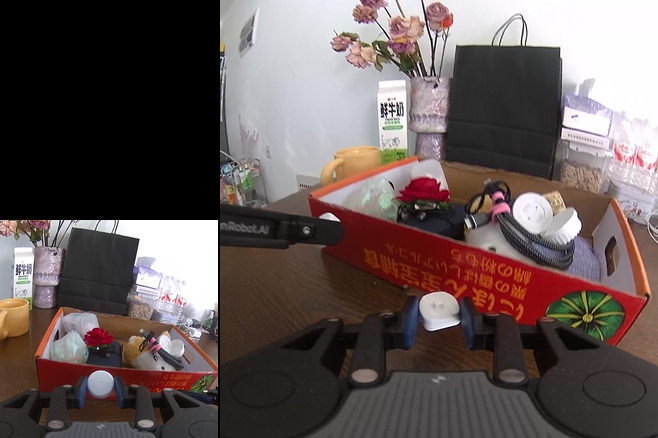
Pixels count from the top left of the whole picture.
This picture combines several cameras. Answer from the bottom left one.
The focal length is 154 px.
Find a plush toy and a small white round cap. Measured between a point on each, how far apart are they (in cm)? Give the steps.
Plush toy: pixel (135, 348), depth ≈ 28.2 cm
Small white round cap: pixel (100, 382), depth ≈ 12.5 cm
Difference across the image ≈ 6.8 cm
Depth difference = 28.2 - 12.5 = 15.7 cm
Total distance = √(difference across the image² + depth difference²) = √(6.8² + 15.7²) = 17.1 cm
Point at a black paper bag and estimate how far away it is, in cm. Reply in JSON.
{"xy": [98, 274], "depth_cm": 51.1}
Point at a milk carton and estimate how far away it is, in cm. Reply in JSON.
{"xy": [22, 274], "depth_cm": 43.1}
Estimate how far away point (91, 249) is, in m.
0.471
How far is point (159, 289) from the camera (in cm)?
61.4
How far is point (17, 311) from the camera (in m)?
0.314
